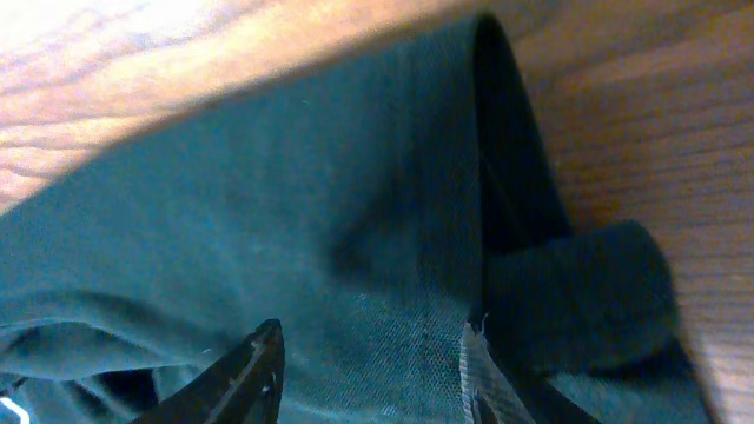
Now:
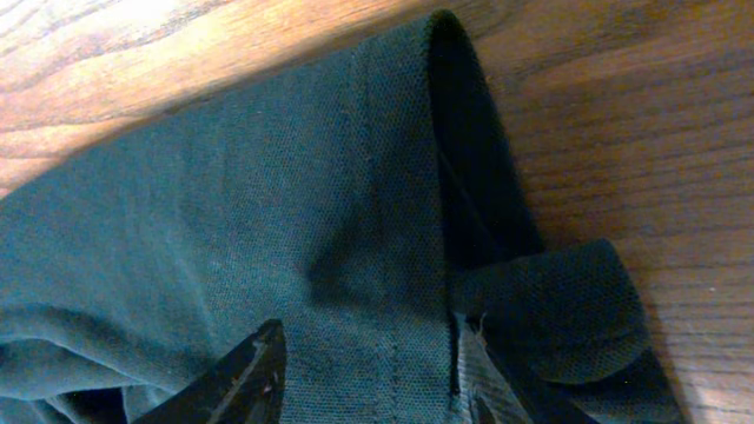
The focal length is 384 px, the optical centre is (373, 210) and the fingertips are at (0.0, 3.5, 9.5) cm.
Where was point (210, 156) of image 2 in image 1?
[254, 145]
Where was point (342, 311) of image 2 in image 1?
[375, 297]
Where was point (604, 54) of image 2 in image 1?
[637, 56]
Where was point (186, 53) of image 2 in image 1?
[229, 50]
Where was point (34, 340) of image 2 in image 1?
[71, 323]
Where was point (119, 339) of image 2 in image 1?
[155, 321]
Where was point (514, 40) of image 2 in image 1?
[549, 43]
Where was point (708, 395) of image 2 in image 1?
[730, 379]
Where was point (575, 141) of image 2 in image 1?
[607, 138]
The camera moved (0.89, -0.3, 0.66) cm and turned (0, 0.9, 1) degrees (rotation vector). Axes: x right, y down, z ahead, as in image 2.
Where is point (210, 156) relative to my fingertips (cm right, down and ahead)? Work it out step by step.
In image 1: (254, 145)
Lens distortion: small
Corrected for the turn = (254, 145) rotated by (0, -0.9, -1) degrees = (246, 147)
Shift in x = 246 − 210 = 36 px
Pixels from centre = 246 − 373 = -127 px
Depth = (focal length × move right − pixels from centre × move ahead) ÷ shift = (384 × 0.89 − (-127) × 0.66) ÷ 36 = (341.76 − (-83.82)) ÷ 36 = 425.58 ÷ 36 = 11.8 cm
Right of the camera = (x − centre x) × depth ÷ focal length = (210 − 373) × 11.8 ÷ 384 = -5.0 cm
Down from the camera = (y − centre y) × depth ÷ focal length = (156 − 210) × 11.8 ÷ 384 = -1.7 cm
Offset = (right, down, depth) − fingertips = (-5.0, -1.7, 11.8) − (0.0, 3.5, 9.5) = (-5.0, -5.2, 2.3) cm
Between the fingers? no
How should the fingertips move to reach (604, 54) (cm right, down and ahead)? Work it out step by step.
In image 1: (637, 56)
Lens distortion: small
Corrected for the turn = (637, 56) rotated by (0, -0.9, -1) degrees = (626, 53)
Shift in x = 626 − 604 = 22 px
Pixels from centre = 626 − 373 = 253 px
Depth = (focal length × move right − pixels from centre × move ahead) ÷ shift = (384 × 0.89 − 253 × 0.66) ÷ 22 = (341.76 − 166.98) ÷ 22 = 174.78 ÷ 22 = 7.9 cm
Right of the camera = (x − centre x) × depth ÷ focal length = (604 − 373) × 7.9 ÷ 384 = 4.8 cm
Down from the camera = (y − centre y) × depth ÷ focal length = (54 − 210) × 7.9 ÷ 384 = -3.2 cm
Offset = (right, down, depth) − fingertips = (4.8, -3.2, 7.9) − (0.0, 3.5, 9.5) = (4.8, -6.7, -1.6) cm
Between the fingers? no
